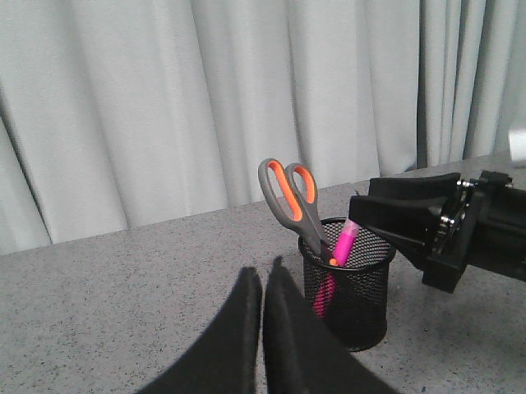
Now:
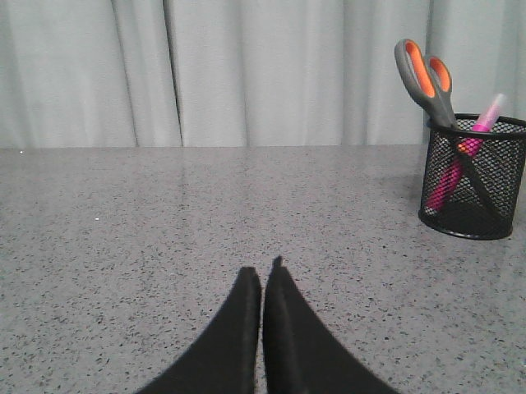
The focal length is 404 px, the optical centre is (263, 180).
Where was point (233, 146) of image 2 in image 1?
[112, 231]
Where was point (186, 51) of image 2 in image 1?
[34, 147]
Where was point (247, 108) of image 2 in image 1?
[121, 187]
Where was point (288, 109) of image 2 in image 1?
[167, 182]
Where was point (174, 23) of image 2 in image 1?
[13, 120]
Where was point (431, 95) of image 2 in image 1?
[299, 217]
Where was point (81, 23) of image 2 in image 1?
out of view
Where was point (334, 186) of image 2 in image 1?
[222, 287]
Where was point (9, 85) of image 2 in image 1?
out of view
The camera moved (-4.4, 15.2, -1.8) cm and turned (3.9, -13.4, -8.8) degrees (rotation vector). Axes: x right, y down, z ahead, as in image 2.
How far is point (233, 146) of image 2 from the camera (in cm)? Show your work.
Same point in image 1: (112, 231)
Lens distortion: small
Corrected for the turn = (112, 231) rotated by (-3.9, 13.4, 8.8) degrees = (204, 240)
Shift in y = 240 − 146 = 94 px
Pixels from centre = 240 − 180 = 60 px
Depth = (focal length × move down − pixels from centre × move ahead) / shift = (404 × 15.2 − 60 × (-1.8)) / 94 = (6140.8 − (-108)) / 94 = 6248.8 / 94 = 66.5 cm
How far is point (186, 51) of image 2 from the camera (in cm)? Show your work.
Same point in image 1: (34, 147)
Lens distortion: small
Corrected for the turn = (34, 147) rotated by (-3.9, 13.4, 8.8) degrees = (151, 152)
Shift in y = 152 − 51 = 101 px
Pixels from centre = 152 − 180 = -28 px
Depth = (focal length × move down − pixels from centre × move ahead) / shift = (404 × 15.2 − (-28) × (-1.8)) / 101 = (6140.8 − 50.4) / 101 = 6090.4 / 101 = 60.3 cm
